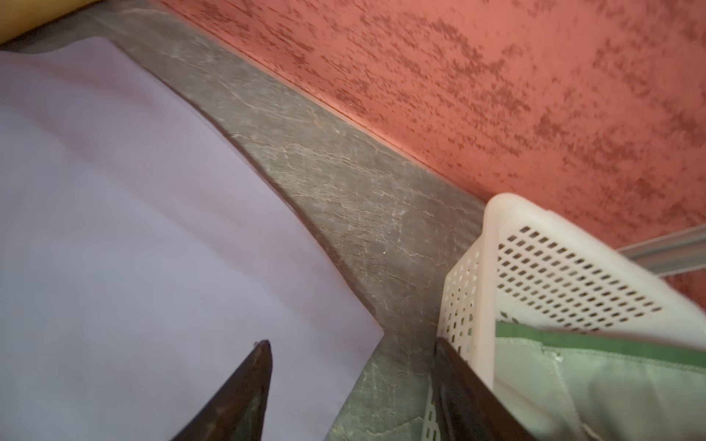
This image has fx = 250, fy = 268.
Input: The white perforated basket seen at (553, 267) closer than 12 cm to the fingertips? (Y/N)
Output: N
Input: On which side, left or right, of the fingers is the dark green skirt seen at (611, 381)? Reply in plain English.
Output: The side of the gripper that the dark green skirt seen at (611, 381) is on is the right.
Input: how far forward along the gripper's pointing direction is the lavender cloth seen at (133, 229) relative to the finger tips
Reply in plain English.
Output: Only counting the approach direction, the lavender cloth seen at (133, 229) is forward of the fingertip plane by 11.8 cm.
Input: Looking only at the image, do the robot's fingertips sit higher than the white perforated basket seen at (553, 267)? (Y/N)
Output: N.
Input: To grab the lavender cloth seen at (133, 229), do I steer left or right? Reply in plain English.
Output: Measured against the claw, the lavender cloth seen at (133, 229) lies left.
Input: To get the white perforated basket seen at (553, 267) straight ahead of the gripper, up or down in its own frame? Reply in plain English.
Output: To aim directly at the white perforated basket seen at (553, 267), the end effector must shift, in its own frame, down.
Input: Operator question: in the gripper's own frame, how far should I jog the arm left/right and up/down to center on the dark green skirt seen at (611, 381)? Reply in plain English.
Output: The sideways and vertical offset from the gripper's axis to the dark green skirt seen at (611, 381) is 26.2 cm right and 16.2 cm down.
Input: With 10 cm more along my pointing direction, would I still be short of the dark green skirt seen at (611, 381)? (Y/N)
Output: N
